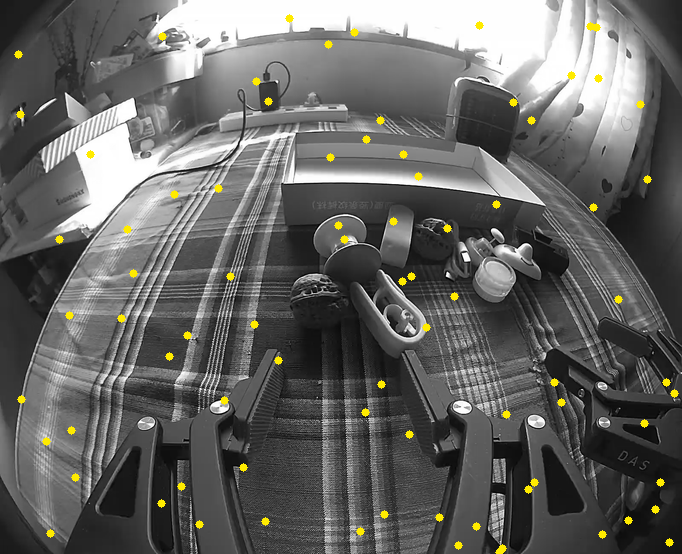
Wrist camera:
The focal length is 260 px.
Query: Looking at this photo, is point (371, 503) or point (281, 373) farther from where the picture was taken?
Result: Point (281, 373)
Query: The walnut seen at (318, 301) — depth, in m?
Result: 0.124 m
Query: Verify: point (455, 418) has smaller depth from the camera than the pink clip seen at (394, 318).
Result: Yes
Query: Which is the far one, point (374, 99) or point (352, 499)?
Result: Point (374, 99)
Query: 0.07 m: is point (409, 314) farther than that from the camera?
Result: Yes
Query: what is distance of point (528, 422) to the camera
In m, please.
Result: 0.060 m
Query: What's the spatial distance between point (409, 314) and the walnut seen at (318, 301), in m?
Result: 0.045 m
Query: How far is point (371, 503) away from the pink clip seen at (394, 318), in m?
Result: 0.089 m
